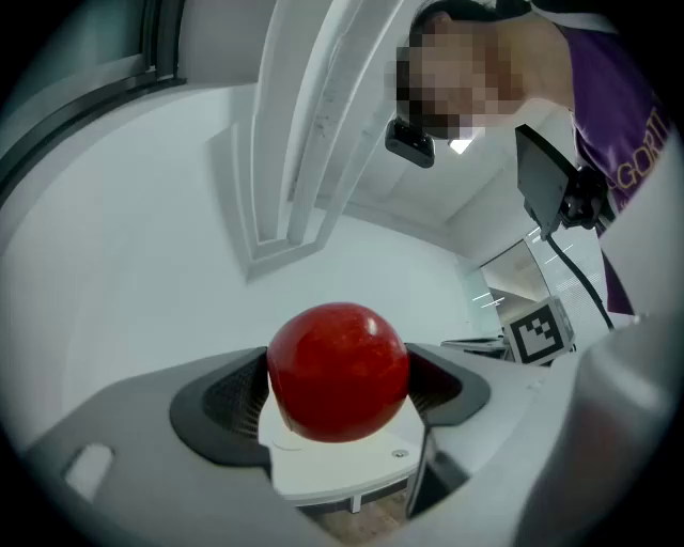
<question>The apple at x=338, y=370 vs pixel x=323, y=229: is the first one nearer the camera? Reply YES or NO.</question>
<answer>YES</answer>
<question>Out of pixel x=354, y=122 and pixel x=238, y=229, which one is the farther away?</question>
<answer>pixel x=354, y=122</answer>
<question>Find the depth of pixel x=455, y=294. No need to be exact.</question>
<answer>Maybe 1.70 m.</answer>
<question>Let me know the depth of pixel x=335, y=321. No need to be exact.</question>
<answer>Looks like 0.06 m.</answer>
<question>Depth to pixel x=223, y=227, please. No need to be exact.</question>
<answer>Its depth is about 0.52 m.</answer>
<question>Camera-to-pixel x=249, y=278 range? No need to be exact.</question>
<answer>That's 1.01 m.</answer>
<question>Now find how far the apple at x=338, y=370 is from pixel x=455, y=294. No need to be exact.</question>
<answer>Straight line: 2.17 m.</answer>
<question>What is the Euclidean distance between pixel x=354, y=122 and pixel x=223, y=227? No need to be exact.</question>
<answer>1.93 m</answer>
